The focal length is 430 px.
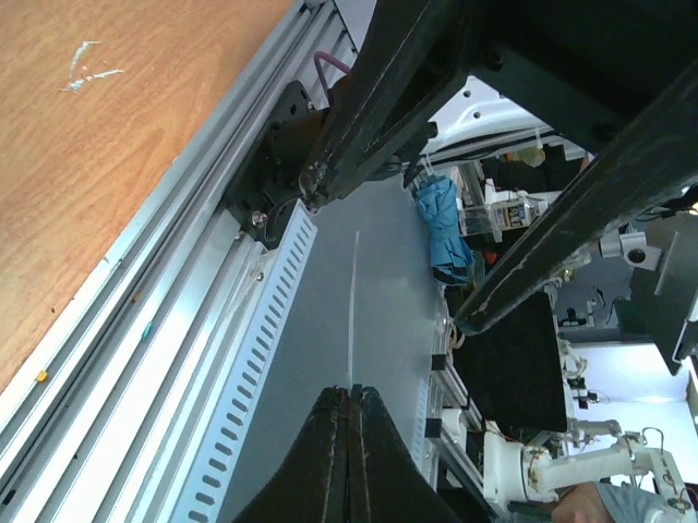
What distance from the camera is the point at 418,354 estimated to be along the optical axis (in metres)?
0.681

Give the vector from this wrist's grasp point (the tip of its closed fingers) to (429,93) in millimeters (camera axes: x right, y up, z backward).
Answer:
(24, 82, -29)

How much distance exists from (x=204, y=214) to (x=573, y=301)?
3.529 metres

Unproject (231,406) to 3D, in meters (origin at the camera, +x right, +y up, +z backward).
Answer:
(-0.086, -0.113, -0.323)

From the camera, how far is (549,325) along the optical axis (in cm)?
135.1

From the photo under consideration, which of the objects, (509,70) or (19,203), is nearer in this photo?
(509,70)

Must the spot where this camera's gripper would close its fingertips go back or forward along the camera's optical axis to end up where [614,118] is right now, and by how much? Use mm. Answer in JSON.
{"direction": "forward", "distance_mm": 20}

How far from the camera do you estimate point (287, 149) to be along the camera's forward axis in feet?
1.280

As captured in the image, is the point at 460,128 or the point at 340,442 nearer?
the point at 340,442

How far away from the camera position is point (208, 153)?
34.9cm

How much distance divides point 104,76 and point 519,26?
25.7 centimetres

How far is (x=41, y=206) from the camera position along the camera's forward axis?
8.97 inches

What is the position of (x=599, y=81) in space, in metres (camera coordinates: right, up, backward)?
(0.070, 0.049, -0.117)

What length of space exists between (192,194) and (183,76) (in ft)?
0.307

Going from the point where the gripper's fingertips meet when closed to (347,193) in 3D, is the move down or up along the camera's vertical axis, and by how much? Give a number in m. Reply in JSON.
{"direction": "up", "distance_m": 0.051}

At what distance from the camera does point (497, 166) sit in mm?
1476

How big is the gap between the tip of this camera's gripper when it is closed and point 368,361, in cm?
44.3

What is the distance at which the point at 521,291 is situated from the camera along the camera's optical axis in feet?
0.279

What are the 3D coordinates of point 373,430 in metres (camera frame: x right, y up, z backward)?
(0.005, -0.029, -0.071)

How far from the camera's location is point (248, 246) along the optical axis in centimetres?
36.6

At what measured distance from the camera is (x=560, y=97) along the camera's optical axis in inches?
4.86

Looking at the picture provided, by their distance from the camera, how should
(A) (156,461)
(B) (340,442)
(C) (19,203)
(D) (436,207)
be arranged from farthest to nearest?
(D) (436,207) → (A) (156,461) → (C) (19,203) → (B) (340,442)

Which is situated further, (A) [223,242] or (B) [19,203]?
(A) [223,242]

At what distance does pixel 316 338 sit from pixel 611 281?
3.378 metres

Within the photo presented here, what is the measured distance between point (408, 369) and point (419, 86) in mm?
561

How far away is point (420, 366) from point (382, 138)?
0.615 metres

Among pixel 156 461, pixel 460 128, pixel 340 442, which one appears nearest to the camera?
pixel 340 442
